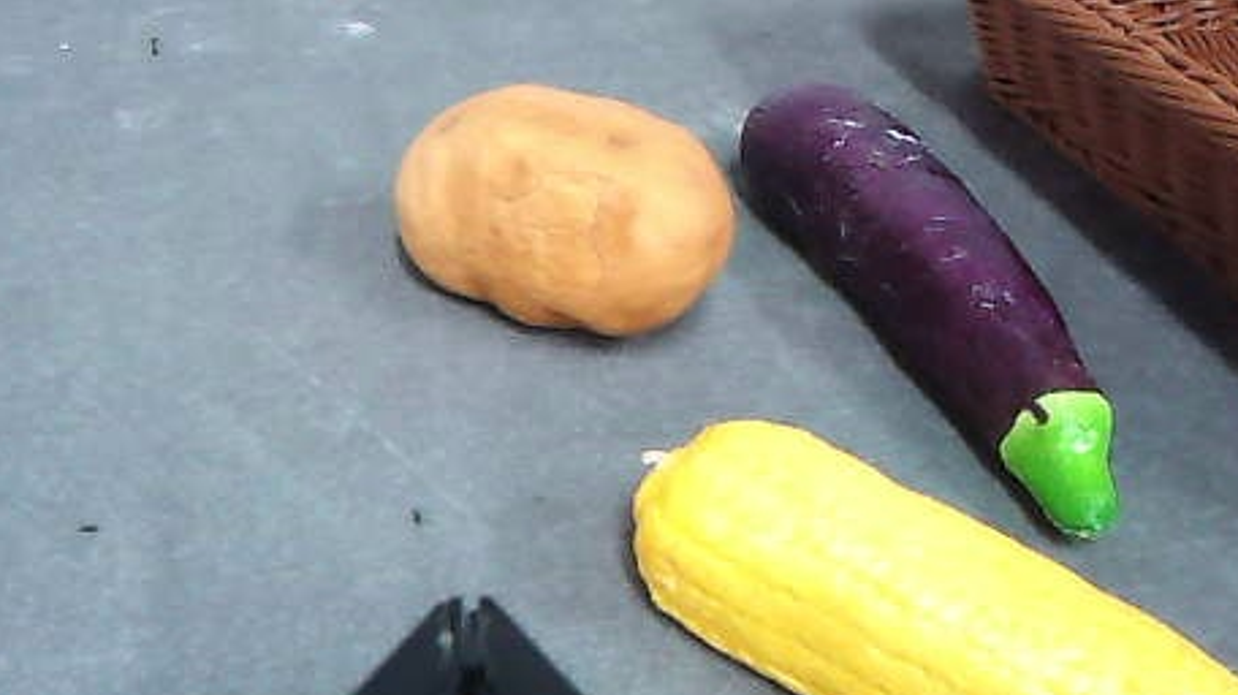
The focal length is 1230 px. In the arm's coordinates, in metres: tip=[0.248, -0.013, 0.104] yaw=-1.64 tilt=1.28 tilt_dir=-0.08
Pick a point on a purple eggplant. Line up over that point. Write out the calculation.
Purple eggplant: pixel (927, 286)
Where the gripper would land: below the picture
Gap right in the picture ≈ 0.119 m
Gap up in the picture ≈ 0.175 m
Picture right, in the arm's axes = (cos(yaw), sin(yaw)) = (cos(-1.64), sin(-1.64)) = (-0.069, -0.998)
Picture up, in the arm's axes = (-sin(yaw), cos(yaw)) = (0.998, -0.069)
Move = gap right × picture right + gap up × picture up = 0.119 × (-0.069, -0.998) + 0.175 × (0.998, -0.069) = (0.166, -0.131) m
New position = tip + move = (0.248, -0.013) + (0.166, -0.131) = (0.414, -0.144) m
Length of the move = √(0.166² + (-0.131)²) = 0.211 m
Lined up to begin with (within 0.02 m)? 0.211 ≥ 0.02, so no
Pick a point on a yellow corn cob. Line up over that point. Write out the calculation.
Yellow corn cob: pixel (976, 647)
Where the gripper would land: below the picture
Gap right in the picture ≈ 0.089 m
Gap up in the picture ≈ 0.050 m
Picture right, in the arm's axes = (cos(yaw), sin(yaw)) = (cos(-1.64), sin(-1.64)) = (-0.069, -0.998)
Picture up, in the arm's axes = (-sin(yaw), cos(yaw)) = (0.998, -0.069)
Move = gap right × picture right + gap up × picture up = 0.089 × (-0.069, -0.998) + 0.050 × (0.998, -0.069) = (0.044, -0.092) m
New position = tip + move = (0.248, -0.013) + (0.044, -0.092) = (0.292, -0.105) m
Length of the move = √(0.044² + (-0.092)²) = 0.102 m
Lined up to begin with (within 0.02 m)? 0.102 ≥ 0.02, so no
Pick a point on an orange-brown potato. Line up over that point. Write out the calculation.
Orange-brown potato: pixel (566, 210)
Where the gripper would land: below the picture
Gap right in the picture ≈ 0.026 m
Gap up in the picture ≈ 0.175 m
Picture right, in the arm's axes = (cos(yaw), sin(yaw)) = (cos(-1.64), sin(-1.64)) = (-0.069, -0.998)
Picture up, in the arm's axes = (-sin(yaw), cos(yaw)) = (0.998, -0.069)
Move = gap right × picture right + gap up × picture up = 0.026 × (-0.069, -0.998) + 0.175 × (0.998, -0.069) = (0.173, -0.038) m
New position = tip + move = (0.248, -0.013) + (0.173, -0.038) = (0.421, -0.051) m
Length of the move = √(0.173² + (-0.038)²) = 0.177 m
Lined up to begin with (within 0.02 m)? 0.177 ≥ 0.02, so no
